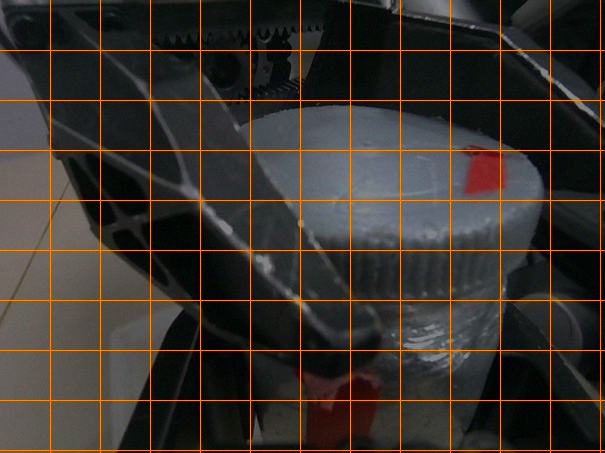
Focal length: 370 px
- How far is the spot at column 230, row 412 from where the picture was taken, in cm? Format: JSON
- {"value_cm": 6.5}
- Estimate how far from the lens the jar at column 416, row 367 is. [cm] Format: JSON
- {"value_cm": 5.3}
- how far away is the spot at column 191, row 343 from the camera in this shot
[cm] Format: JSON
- {"value_cm": 6.2}
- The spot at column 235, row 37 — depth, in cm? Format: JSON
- {"value_cm": 8.2}
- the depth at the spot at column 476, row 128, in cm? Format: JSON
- {"value_cm": 6.9}
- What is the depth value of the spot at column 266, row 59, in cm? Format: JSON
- {"value_cm": 8.8}
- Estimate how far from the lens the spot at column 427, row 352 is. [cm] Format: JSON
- {"value_cm": 5.3}
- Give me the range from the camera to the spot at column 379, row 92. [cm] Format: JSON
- {"value_cm": 8.6}
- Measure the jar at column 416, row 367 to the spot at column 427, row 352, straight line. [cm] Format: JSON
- {"value_cm": 0.3}
